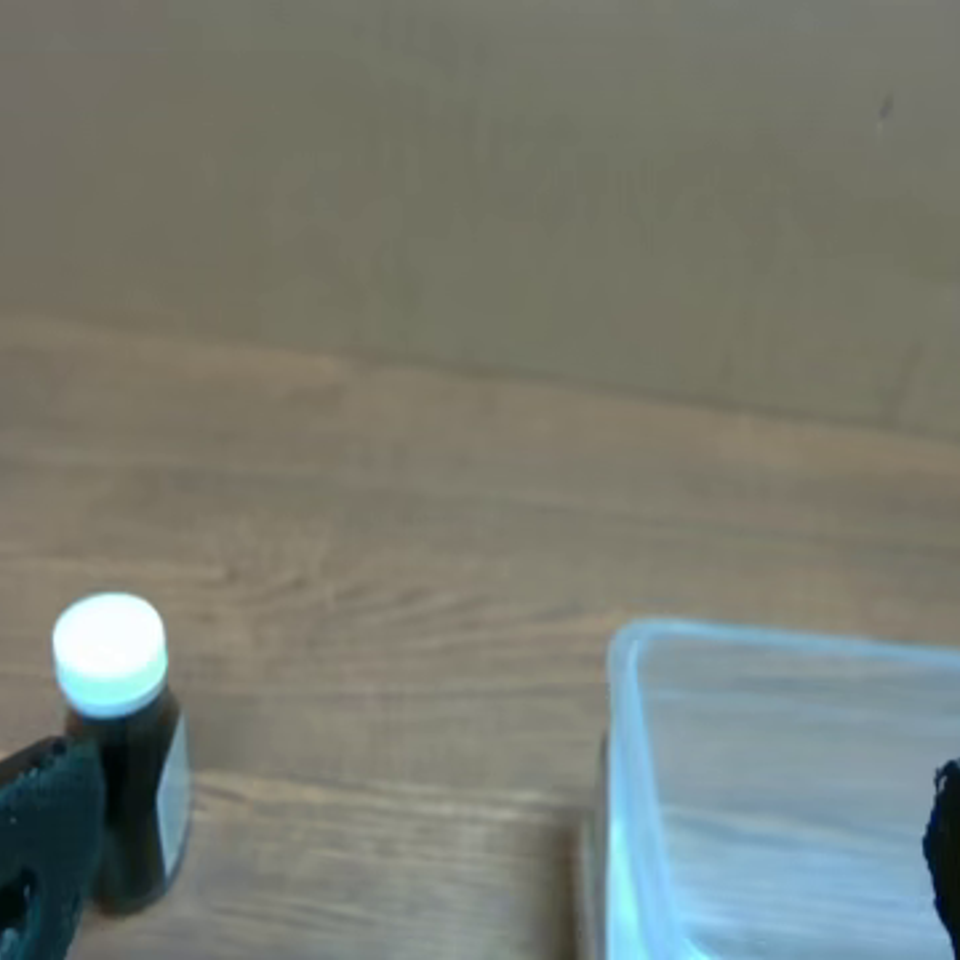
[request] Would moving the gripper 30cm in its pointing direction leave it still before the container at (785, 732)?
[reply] no
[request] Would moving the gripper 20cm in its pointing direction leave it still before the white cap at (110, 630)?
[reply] no
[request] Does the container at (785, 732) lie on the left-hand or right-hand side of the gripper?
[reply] right
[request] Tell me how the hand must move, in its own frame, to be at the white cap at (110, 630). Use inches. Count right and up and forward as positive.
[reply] [-4.6, -3.1, 5.5]
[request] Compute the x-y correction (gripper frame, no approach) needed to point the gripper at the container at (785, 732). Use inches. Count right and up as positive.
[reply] [4.3, -6.6]
